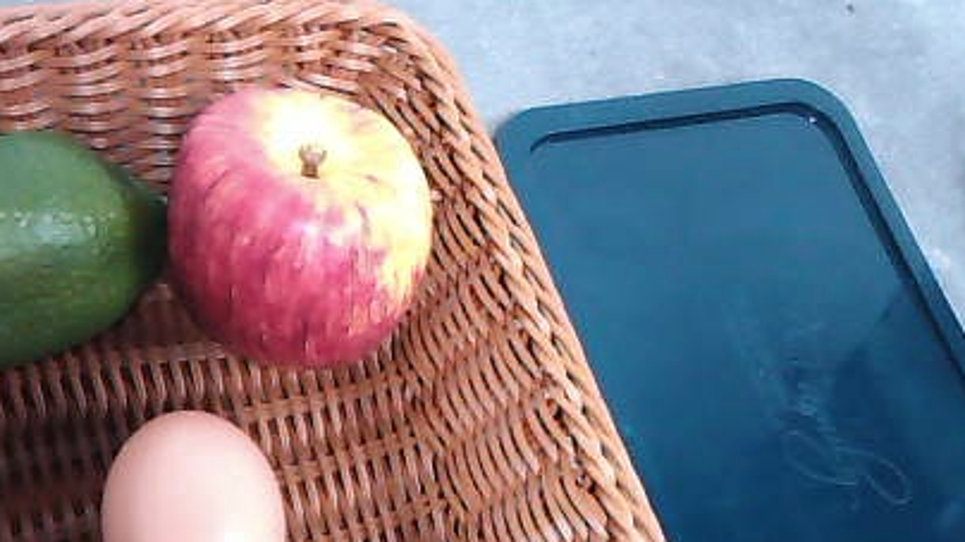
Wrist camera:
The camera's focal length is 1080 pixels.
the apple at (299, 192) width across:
7 centimetres
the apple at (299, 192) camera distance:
28 centimetres
